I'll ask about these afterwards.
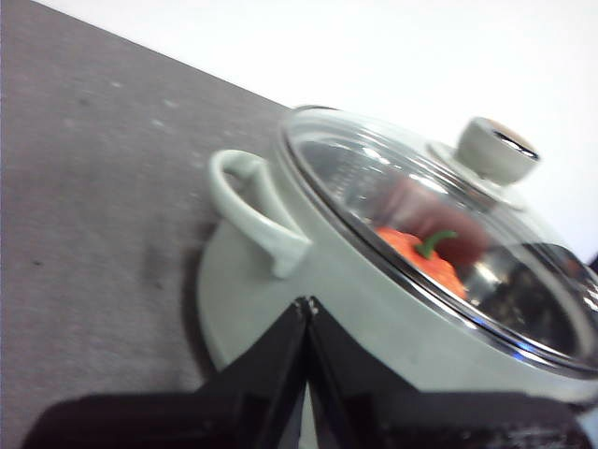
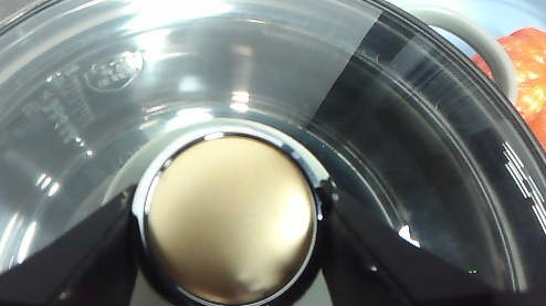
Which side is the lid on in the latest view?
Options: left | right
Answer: left
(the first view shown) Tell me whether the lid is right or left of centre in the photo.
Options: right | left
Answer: right
